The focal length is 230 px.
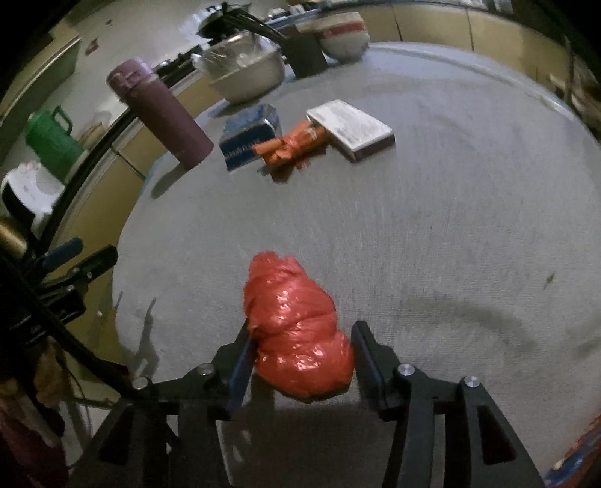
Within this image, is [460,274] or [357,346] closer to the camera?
[357,346]

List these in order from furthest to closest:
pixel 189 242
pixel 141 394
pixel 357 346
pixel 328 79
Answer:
pixel 328 79
pixel 189 242
pixel 357 346
pixel 141 394

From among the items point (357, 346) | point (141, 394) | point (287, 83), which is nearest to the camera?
point (141, 394)

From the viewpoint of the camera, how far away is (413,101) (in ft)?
0.662

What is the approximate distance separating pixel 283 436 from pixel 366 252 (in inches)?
4.99

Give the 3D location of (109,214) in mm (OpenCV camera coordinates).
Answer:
(-516, -131, 439)

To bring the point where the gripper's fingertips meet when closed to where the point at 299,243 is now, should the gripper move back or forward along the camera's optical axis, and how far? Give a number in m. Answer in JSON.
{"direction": "forward", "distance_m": 0.038}

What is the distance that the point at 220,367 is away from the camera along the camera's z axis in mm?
73

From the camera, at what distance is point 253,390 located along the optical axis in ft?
0.423

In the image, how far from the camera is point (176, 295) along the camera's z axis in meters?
0.196

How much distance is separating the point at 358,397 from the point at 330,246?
0.098 metres

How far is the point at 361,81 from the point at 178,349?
0.421 meters

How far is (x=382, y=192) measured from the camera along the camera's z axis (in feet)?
0.525

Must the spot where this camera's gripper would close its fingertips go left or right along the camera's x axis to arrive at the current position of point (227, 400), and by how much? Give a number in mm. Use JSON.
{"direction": "left", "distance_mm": 25}

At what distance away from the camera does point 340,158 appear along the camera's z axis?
0.194 meters

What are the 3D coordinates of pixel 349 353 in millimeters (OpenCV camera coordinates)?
(20, 38, 91)

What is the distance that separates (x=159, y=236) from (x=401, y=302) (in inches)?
11.32

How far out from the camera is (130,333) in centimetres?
20.2

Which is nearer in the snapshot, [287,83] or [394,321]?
[394,321]

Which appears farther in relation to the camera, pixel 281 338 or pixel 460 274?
pixel 460 274

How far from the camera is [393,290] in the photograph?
12.6cm

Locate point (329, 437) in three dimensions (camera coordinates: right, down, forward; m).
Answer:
(0.015, 0.096, 0.101)

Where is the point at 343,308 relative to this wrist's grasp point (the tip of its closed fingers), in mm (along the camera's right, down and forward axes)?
(22, -10, 5)

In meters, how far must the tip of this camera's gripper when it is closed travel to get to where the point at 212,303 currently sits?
0.086

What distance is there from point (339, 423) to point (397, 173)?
0.586 feet

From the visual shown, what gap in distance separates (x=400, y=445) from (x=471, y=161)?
20.2 cm

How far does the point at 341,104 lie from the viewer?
0.214m
